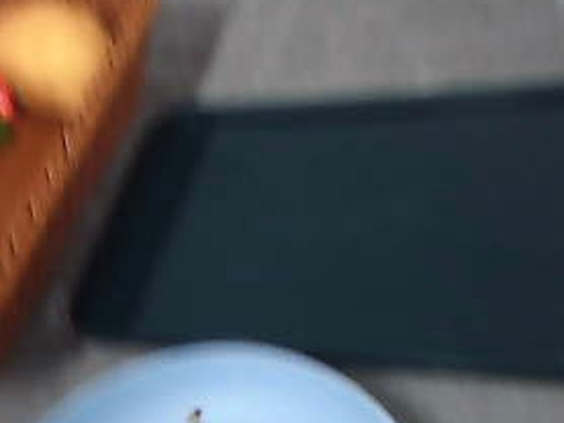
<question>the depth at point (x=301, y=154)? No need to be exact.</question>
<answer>The distance from the camera to point (x=301, y=154) is 0.48 meters.</answer>
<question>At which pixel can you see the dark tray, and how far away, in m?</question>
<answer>(x=407, y=233), 0.43 meters</answer>
